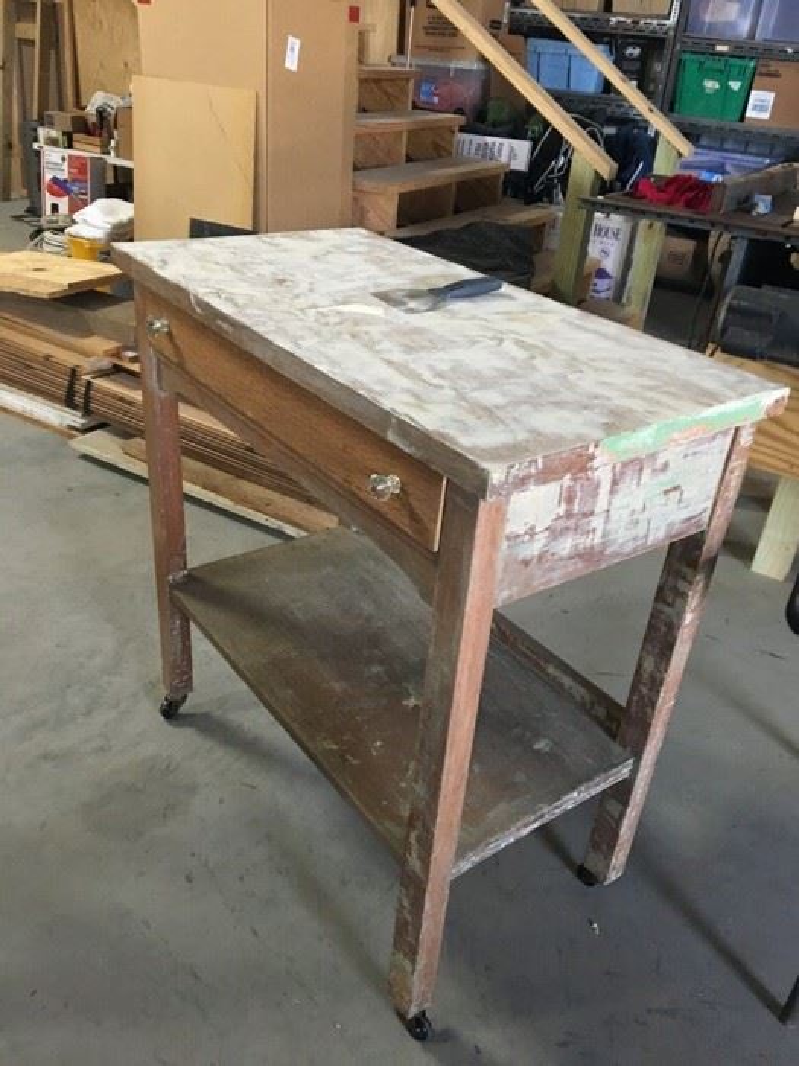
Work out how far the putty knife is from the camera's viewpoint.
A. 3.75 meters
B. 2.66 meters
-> B
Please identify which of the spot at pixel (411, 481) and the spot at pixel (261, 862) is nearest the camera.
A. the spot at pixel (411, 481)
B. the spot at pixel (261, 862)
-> A
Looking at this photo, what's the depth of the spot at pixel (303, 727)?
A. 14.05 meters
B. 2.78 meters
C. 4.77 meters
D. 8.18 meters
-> B
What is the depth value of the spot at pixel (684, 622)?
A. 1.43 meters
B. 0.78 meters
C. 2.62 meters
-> C
